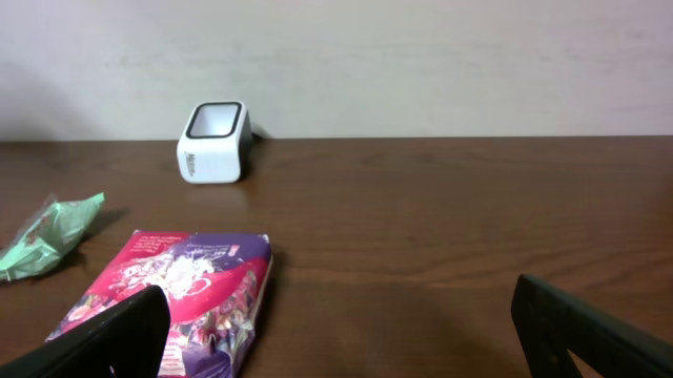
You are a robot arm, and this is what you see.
### Panning which way, right or left, would bring the white barcode scanner through the centre of the view before it exits?
left

### When painting this scene from back to front, would the purple liner pack be painted after the white barcode scanner?
yes

### If a torch held at the camera lights two identical objects, which ends up lit more weakly, the purple liner pack or the white barcode scanner?
the white barcode scanner

### If the white barcode scanner were dragged vertically to the bottom of the photo, would the bottom-left quarter contain it?
yes

